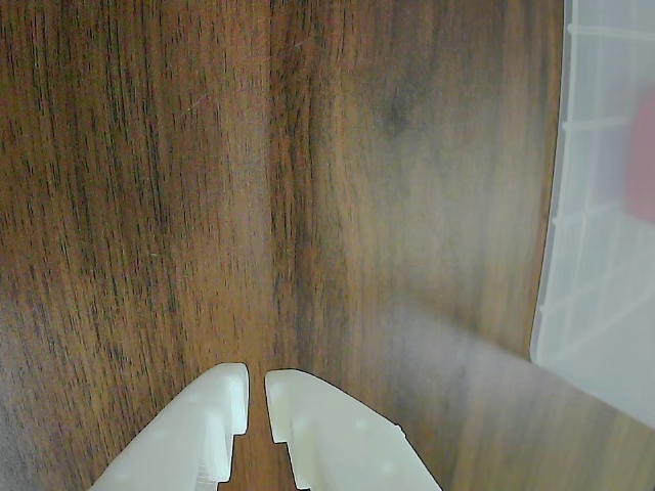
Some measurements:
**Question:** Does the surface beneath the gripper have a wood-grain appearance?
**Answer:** Yes, it does.

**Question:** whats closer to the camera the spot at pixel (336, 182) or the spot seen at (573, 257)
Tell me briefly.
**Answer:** The spot at pixel (336, 182), I think.

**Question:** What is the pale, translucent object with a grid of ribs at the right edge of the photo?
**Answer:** A plastic container

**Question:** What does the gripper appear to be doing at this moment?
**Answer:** Hovering empty above the surface

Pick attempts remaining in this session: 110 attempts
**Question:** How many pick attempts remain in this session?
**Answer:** There are 110 attempts remaining in this session.

